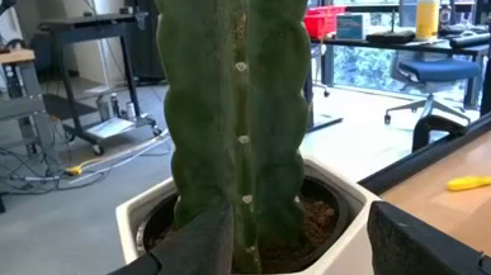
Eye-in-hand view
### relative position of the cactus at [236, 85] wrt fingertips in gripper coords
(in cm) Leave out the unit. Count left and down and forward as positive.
(+2.3, -2.3, +7.6)

